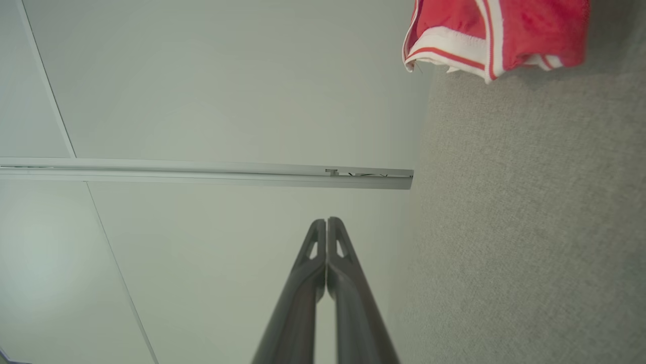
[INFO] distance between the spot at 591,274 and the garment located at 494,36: 14.5 centimetres.
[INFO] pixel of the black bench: Not in frame.
